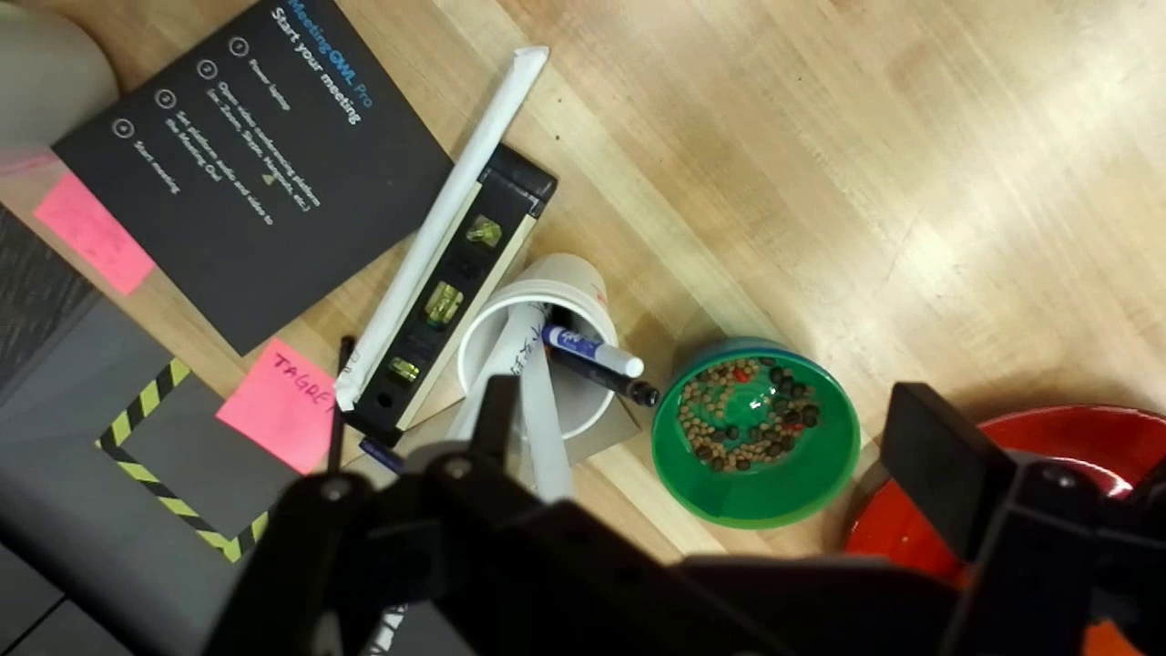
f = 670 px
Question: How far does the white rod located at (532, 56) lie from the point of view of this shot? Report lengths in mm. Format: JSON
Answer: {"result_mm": 357}

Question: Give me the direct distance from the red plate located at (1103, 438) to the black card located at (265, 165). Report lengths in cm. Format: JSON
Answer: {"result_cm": 52.4}

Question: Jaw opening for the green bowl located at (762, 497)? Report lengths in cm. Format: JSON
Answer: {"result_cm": 11.7}

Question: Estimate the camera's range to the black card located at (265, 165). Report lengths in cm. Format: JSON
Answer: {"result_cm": 38.3}

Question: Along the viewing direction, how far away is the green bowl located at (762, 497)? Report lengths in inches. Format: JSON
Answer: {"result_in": 16.9}

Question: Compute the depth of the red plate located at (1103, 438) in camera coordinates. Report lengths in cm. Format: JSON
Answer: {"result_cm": 40.7}

